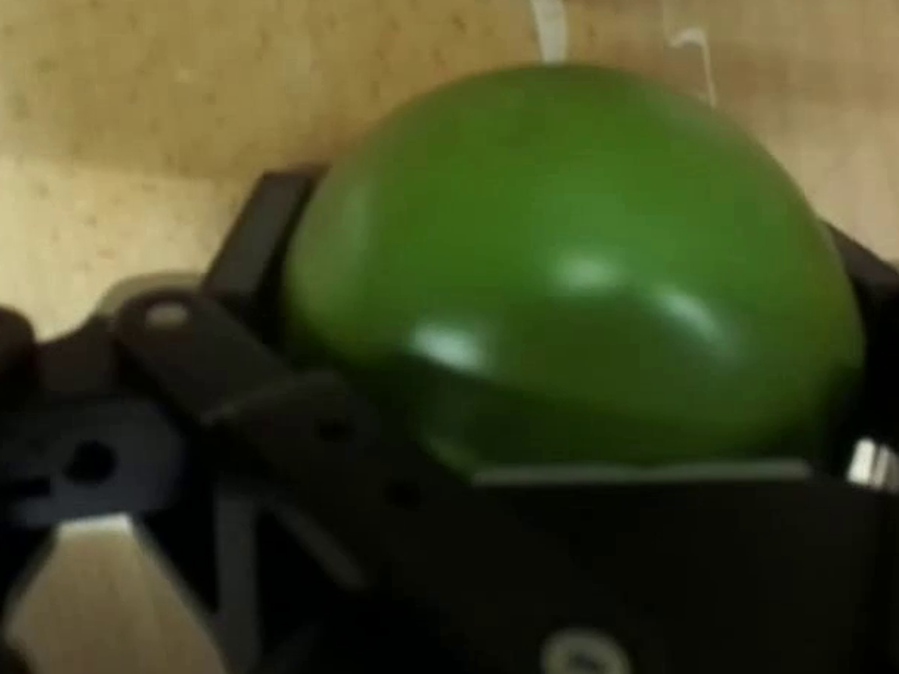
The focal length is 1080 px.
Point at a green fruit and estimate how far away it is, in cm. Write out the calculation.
Pixel: (565, 283)
Opposite edges: (285, 275), (838, 257)
Size in pixels = √((838 - 285)² + (275 - 257)²) = 553 px
Physical size ≈ 6.4 cm
Distance = focal length × physical size / size in pixels = 1080 × 6.4 / 553 = 12.5 cm
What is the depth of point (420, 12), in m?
0.159
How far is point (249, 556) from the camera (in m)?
0.093
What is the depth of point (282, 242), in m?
0.139
